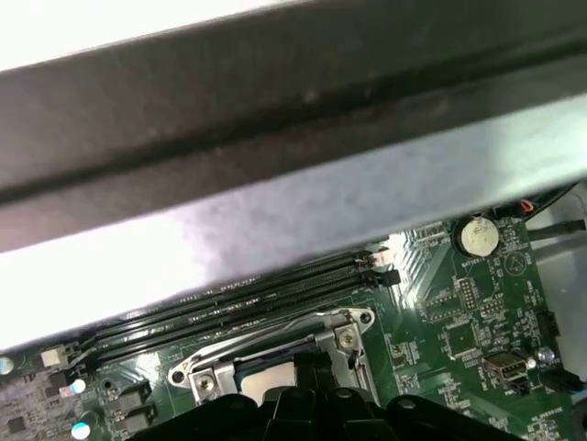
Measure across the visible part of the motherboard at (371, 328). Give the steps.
Actual size ~ 22.9 cm
Edges: (91, 329), (556, 328)
Size in the image = sqrt((556 - 91)**2 + (329 - 328)**2) = 465 px
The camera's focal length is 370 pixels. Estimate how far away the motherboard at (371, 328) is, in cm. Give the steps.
Depth = focal length * actual size / size in the image = 370 * 22.9 / 465 = 18.2 cm
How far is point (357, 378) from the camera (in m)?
0.174
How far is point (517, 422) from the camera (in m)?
0.188
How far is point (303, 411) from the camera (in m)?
0.095
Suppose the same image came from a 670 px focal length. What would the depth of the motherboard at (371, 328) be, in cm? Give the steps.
Depth = focal length * actual size / size in the image = 670 * 22.9 / 465 = 33.0 cm
